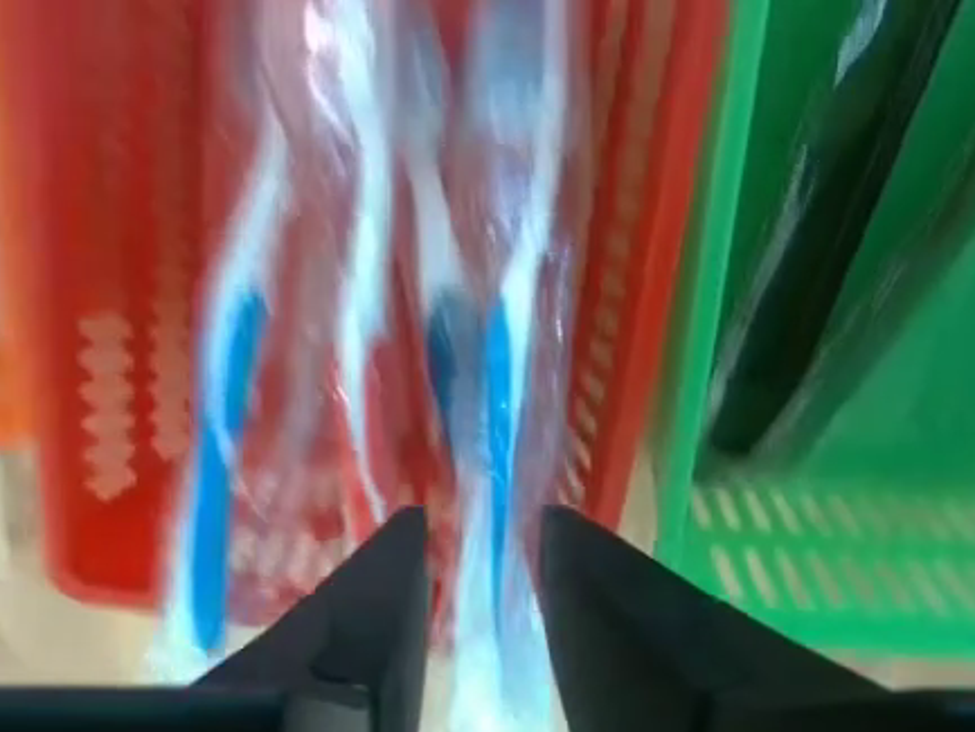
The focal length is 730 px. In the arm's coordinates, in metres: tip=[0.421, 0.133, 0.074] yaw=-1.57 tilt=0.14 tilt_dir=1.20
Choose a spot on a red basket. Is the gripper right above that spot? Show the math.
Red basket: at (100, 429)
Where the gripper would land: (501, 480)
Gap right in the picture ≈ -0.083 m
Gap up in the picture ≈ 0.003 m
Picture right, in the arm's axes = (cos(yaw), sin(yaw)) = (cos(-1.57), sin(-1.57)) = (0.001, -1.000)
Picture up, in the arm's axes = (-sin(yaw), cos(yaw)) = (1.000, 0.001)
Move = gap right × picture right + gap up × picture up = -0.083 × (0.001, -1.000) + 0.003 × (1.000, 0.001) = (0.003, 0.083) m
New position = tip + move = (0.421, 0.133) + (0.003, 0.083) = (0.424, 0.216) m
Length of the move = √(0.003² + 0.083²) = 0.083 m
Lined up (within 0.02 m)? 0.083 ≥ 0.02, so no
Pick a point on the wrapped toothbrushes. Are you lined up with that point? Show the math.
Wrapped toothbrushes: at (458, 338)
Where the gripper would land: (501, 480)
Gap right in the picture ≈ -0.009 m
Gap up in the picture ≈ 0.023 m
Picture right, in the arm's axes = (cos(yaw), sin(yaw)) = (cos(-1.57), sin(-1.57)) = (0.001, -1.000)
Picture up, in the arm's axes = (-sin(yaw), cos(yaw)) = (1.000, 0.001)
Move = gap right × picture right + gap up × picture up = -0.009 × (0.001, -1.000) + 0.023 × (1.000, 0.001) = (0.023, 0.009) m
New position = tip + move = (0.421, 0.133) + (0.023, 0.009) = (0.444, 0.142) m
Length of the move = √(0.023² + 0.009²) = 0.025 m
Lined up (within 0.02 m)? 0.025 ≥ 0.02, so no
